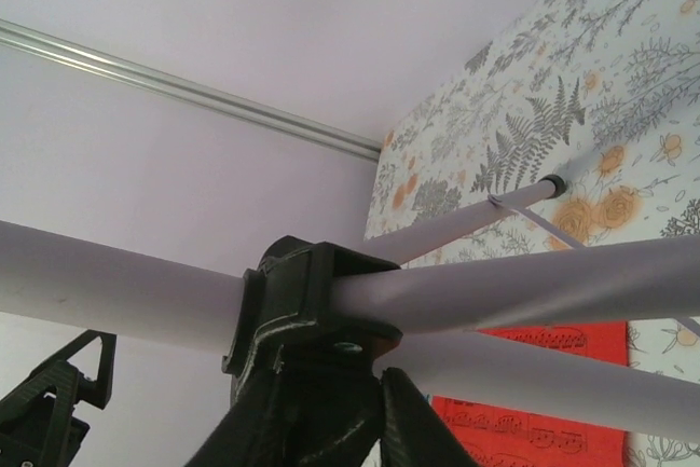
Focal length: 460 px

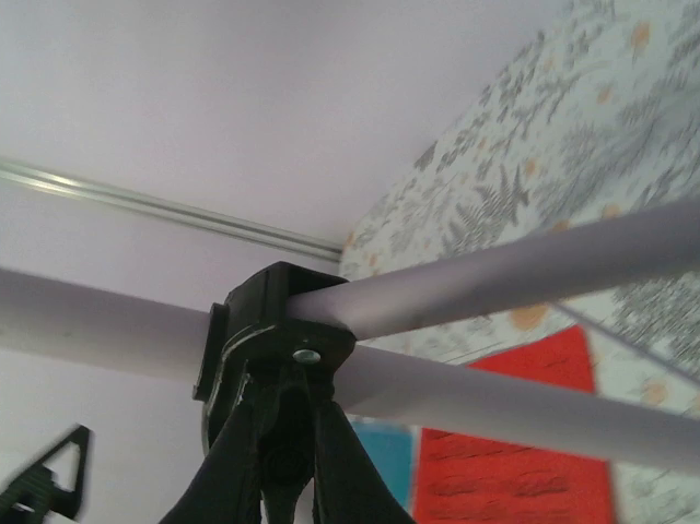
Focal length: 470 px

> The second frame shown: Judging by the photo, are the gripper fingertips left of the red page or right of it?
left
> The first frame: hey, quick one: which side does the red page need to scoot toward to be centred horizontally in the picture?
left
